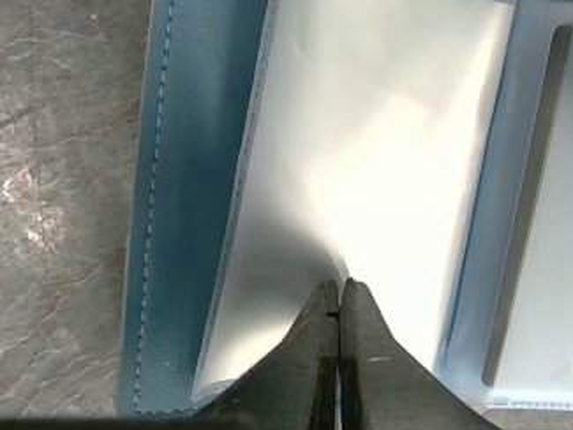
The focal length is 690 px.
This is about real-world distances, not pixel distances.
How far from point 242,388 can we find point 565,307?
0.328 feet

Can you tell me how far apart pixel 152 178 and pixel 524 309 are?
0.294ft

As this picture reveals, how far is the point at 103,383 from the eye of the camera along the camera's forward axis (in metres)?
0.162

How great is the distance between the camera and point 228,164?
0.147 m

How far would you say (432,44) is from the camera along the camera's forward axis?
141 millimetres

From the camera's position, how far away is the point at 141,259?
152mm

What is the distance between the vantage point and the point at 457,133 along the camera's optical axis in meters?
0.148

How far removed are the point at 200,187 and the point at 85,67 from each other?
0.109 feet

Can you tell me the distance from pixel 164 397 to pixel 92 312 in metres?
0.025

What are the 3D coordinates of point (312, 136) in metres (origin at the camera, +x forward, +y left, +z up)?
(0.141, -0.006, 0.016)

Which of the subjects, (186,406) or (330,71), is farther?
(186,406)

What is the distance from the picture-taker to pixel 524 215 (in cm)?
15.5

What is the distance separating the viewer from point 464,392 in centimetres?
16.7

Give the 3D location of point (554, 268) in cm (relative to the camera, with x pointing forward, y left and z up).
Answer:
(15.7, -6.3, -1.3)

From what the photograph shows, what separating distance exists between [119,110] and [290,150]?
0.037 meters

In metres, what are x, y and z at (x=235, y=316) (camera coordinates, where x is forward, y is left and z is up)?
(0.150, 0.011, -0.022)

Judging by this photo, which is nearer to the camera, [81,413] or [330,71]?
[330,71]

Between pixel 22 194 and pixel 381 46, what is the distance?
80 mm

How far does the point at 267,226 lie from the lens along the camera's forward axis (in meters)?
0.146

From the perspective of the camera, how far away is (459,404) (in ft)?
0.270
